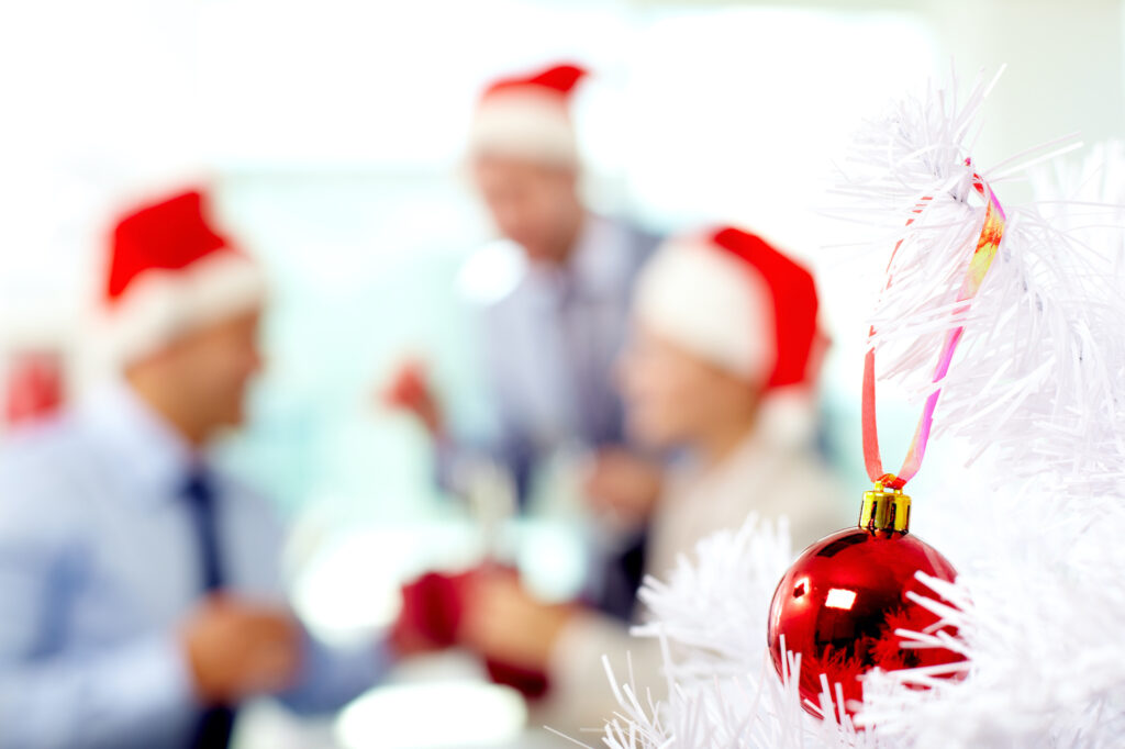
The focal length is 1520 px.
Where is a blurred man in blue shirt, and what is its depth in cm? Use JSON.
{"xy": [552, 316], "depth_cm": 265.2}
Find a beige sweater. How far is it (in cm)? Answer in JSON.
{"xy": [671, 537], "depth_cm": 227.3}
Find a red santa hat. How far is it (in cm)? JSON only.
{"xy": [736, 309], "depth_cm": 208.1}
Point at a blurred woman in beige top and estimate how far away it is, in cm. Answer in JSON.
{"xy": [723, 435], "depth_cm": 215.6}
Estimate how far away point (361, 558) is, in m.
2.698
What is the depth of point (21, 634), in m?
2.043
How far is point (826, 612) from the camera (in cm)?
99.1
